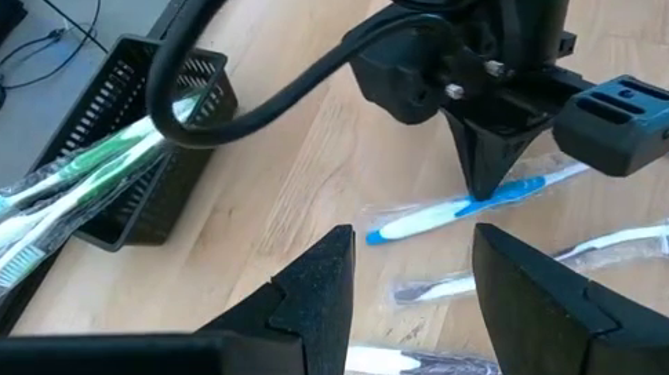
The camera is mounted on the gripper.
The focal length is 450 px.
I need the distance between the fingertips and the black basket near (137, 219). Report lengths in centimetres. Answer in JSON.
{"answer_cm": 24.4}
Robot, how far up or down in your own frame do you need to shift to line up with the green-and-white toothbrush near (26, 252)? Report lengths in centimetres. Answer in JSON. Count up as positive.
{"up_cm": -9.6}
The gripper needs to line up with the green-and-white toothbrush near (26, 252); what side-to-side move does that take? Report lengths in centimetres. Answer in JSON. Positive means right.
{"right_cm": -23.0}
